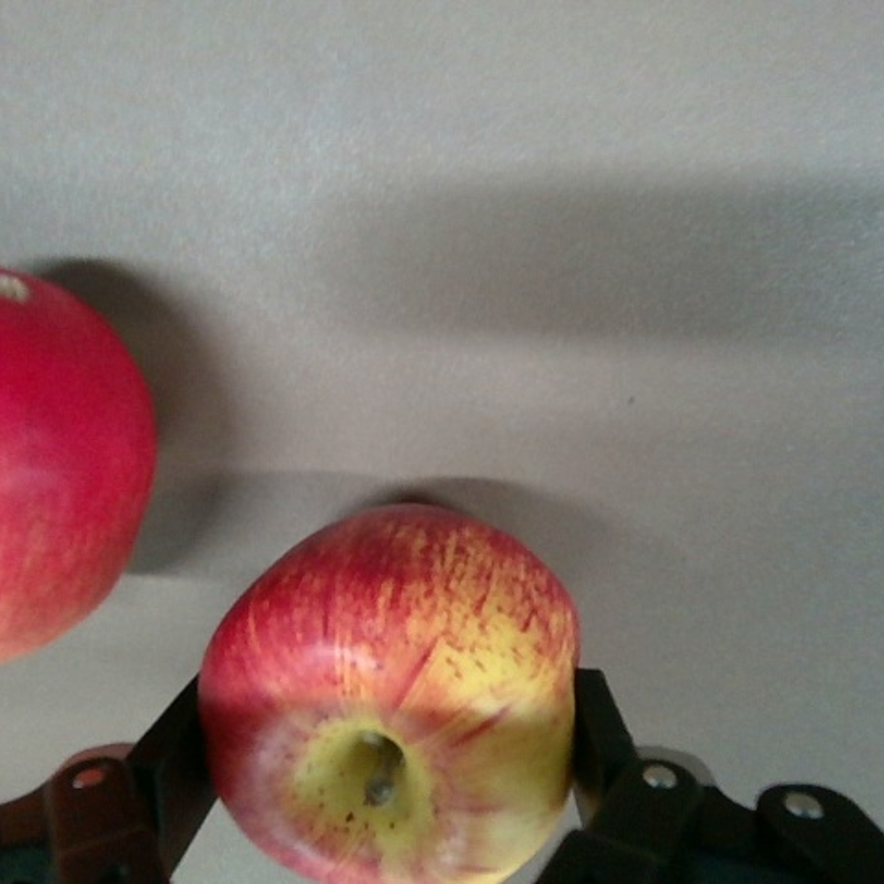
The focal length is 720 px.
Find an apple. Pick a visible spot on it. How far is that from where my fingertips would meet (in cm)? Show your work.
Where the fingertips would meet: pixel (399, 719), depth: about 16.4 cm
Apple: pixel (387, 682), depth: about 11.6 cm
Ahead = object depth - fingertip depth = 11.6 - 16.4 = -4.8 cm
Right of the fingertips: about 0.1 cm
Down from the fingertips: about -2.4 cm
Straight-line distance = sqrt(ahead^2 + right^2 + down^2) = sqrt((-4.8)^2 + 0.1^2 + (-2.4)^2) = 5.4 cm
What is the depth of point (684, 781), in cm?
10.8
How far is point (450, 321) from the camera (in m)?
0.159
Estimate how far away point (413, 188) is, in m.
0.152
